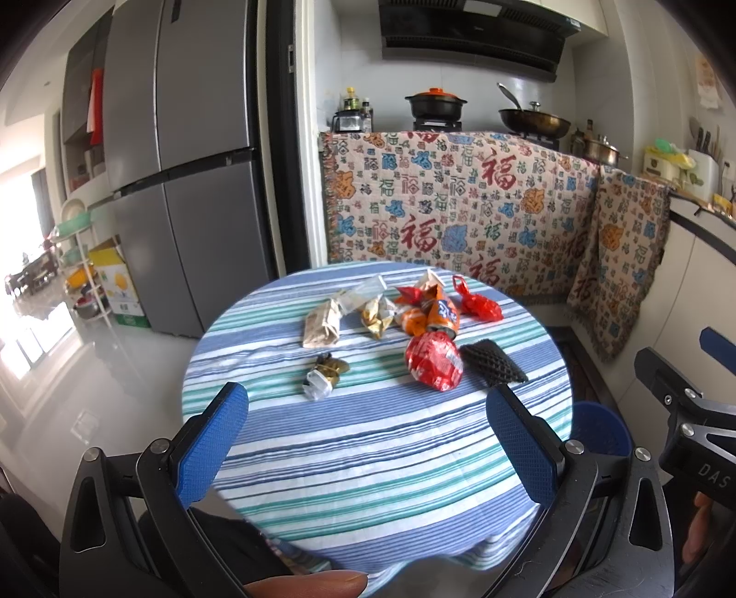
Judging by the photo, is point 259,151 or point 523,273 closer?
point 259,151

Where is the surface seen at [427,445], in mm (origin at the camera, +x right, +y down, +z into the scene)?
(71, 164, 292)

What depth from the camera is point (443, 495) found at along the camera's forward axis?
23.6 cm

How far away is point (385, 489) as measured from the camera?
0.25m

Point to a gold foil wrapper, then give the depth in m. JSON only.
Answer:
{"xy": [378, 317], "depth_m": 0.455}

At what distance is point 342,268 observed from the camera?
0.69 meters

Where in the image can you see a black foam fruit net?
(492, 364)

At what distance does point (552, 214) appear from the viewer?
735 mm

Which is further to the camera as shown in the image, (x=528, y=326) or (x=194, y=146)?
(x=194, y=146)

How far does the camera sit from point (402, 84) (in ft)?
3.26

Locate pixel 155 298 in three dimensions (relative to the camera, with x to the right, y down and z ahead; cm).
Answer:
(-95.8, -2.0, 104.1)

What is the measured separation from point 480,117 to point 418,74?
342 millimetres

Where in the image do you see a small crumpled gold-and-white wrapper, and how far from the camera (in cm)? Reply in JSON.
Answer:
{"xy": [324, 373], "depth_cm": 35.8}

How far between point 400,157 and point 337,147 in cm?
17.9

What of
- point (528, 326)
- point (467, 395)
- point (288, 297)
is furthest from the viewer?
point (288, 297)

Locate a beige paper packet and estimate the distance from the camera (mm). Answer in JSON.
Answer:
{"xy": [322, 324], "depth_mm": 425}

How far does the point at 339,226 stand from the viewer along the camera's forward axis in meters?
0.85

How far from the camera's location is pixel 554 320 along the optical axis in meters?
0.85

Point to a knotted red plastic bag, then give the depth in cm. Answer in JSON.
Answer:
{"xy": [476, 303], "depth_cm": 49.3}

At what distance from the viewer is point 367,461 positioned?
0.28 m

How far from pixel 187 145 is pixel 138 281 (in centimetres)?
70.4

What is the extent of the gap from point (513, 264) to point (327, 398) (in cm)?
77.5

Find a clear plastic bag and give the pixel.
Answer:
[364,294]
